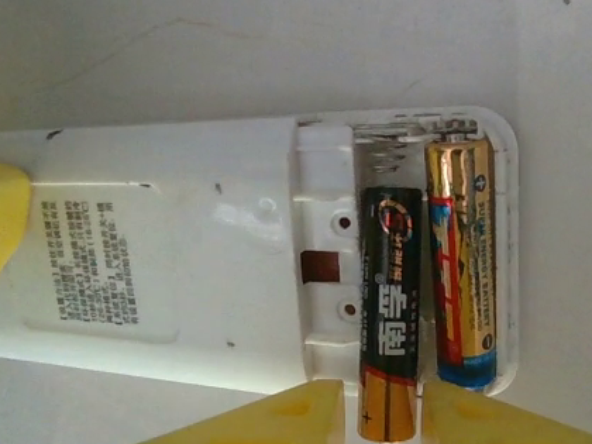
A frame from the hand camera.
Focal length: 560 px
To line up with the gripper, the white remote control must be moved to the right in this image.
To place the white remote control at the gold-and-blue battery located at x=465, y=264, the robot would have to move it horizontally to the right in the image.
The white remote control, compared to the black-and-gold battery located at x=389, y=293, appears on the left side in the image.
